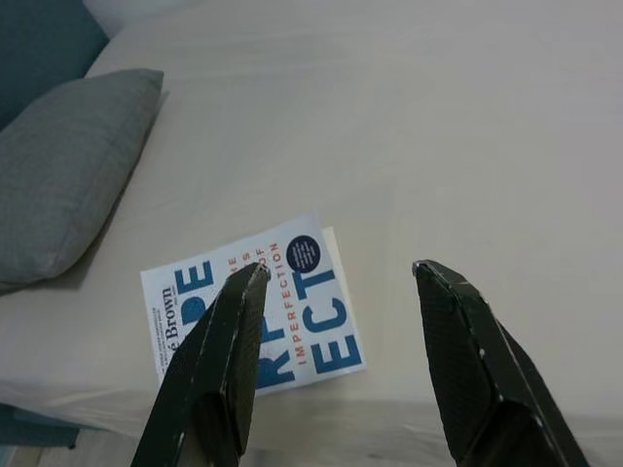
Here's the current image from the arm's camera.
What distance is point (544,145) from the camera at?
0.426 m.

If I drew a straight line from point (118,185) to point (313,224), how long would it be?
0.351 m.

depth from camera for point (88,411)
0.474 m.

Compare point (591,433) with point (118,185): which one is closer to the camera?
Point (591,433).

